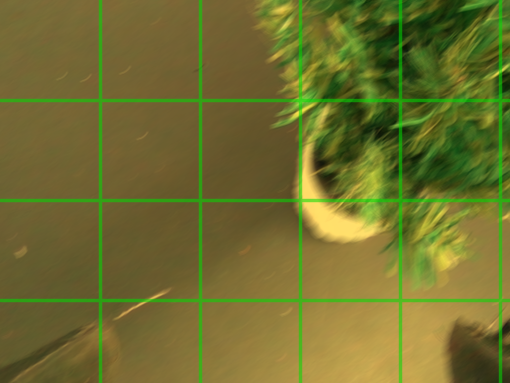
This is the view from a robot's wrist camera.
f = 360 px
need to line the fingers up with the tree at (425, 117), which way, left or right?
right
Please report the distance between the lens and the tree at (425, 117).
approx. 12.7 centimeters
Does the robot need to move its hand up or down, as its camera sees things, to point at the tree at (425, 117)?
up
